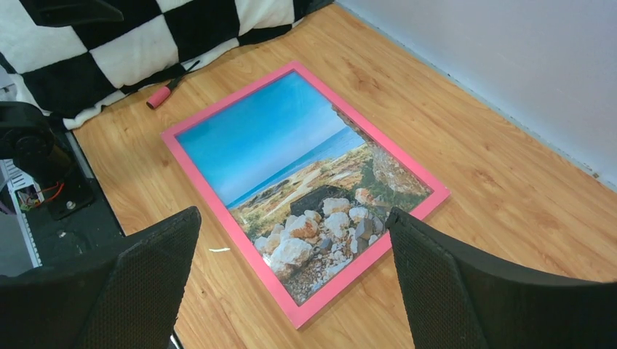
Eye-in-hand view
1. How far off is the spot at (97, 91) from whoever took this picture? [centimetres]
62.3 centimetres
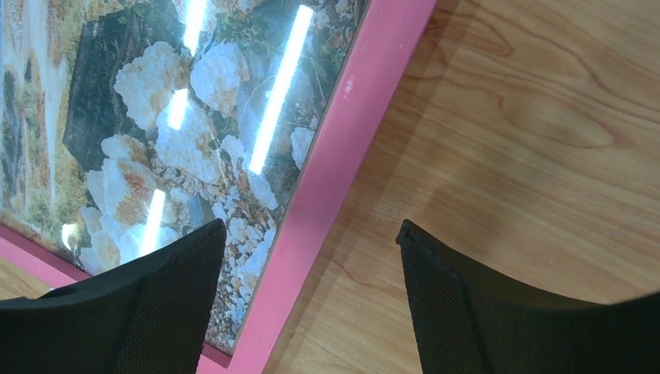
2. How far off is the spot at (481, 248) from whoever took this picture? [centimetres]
16.6 centimetres
